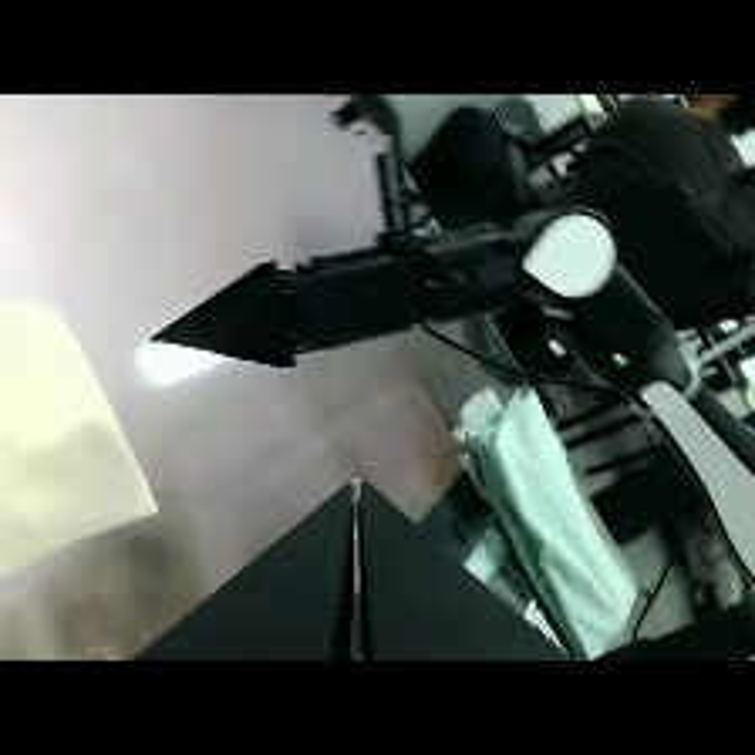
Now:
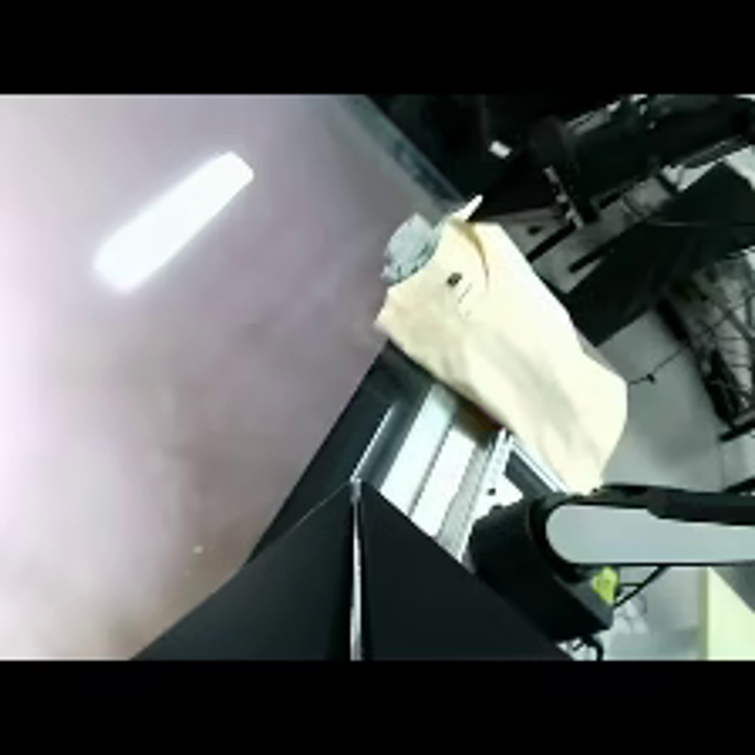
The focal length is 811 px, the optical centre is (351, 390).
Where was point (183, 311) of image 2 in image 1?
[289, 424]
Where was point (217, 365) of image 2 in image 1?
[307, 479]
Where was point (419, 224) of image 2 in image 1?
[490, 397]
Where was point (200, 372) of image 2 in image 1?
[292, 481]
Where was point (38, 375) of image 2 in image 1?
[168, 449]
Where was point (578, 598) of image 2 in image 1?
out of view
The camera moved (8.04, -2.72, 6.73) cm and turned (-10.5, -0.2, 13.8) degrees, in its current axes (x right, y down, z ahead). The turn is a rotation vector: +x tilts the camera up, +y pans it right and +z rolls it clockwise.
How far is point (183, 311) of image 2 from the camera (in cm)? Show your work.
Same point in image 1: (289, 424)
Lens distortion: small
With the camera's turn undone = (289, 424) rotated by (10.5, 0.2, -13.8) degrees = (283, 290)
Shift in x = 283 - 183 = 100 px
Pixels from centre = 283 - 351 = -68 px
Depth = (focal length · move right - pixels from centre · move ahead) / shift = (811 · 8.04 - (-68) · 6.73) / 100 = (6520.44 - (-457.64)) / 100 = 6978.08 / 100 = 69.8 cm
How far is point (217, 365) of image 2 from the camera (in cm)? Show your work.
Same point in image 1: (307, 479)
Lens distortion: small
With the camera's turn undone = (307, 479) rotated by (10.5, 0.2, -13.8) degrees = (315, 339)
Shift in x = 315 - 217 = 98 px
Pixels from centre = 315 - 351 = -36 px
Depth = (focal length · move right - pixels from centre · move ahead) / shift = (811 · 8.04 - (-36) · 6.73) / 98 = (6520.44 - (-242.28)) / 98 = 6762.72 / 98 = 69.0 cm
